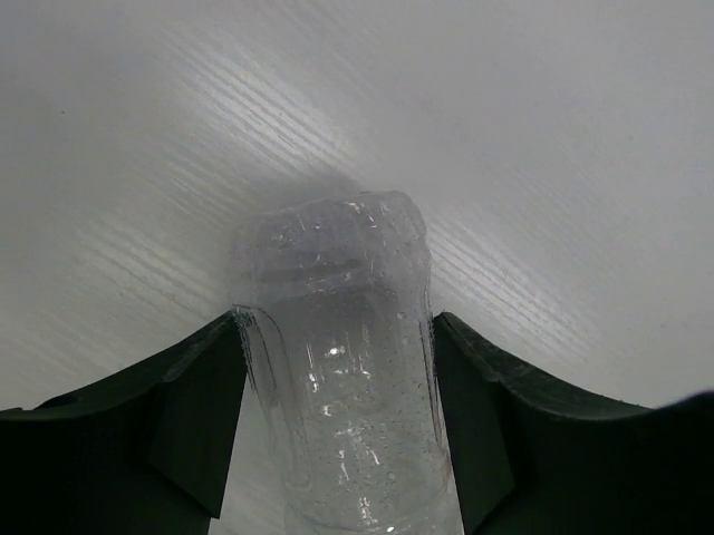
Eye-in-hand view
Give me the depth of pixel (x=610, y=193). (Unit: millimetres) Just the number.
180
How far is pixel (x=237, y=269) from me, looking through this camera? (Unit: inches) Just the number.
6.3
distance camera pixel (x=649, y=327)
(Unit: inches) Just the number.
7.6
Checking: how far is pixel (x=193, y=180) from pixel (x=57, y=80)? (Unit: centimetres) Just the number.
5.4
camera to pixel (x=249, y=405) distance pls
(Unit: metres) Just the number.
0.174
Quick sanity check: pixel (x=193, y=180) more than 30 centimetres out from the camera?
no
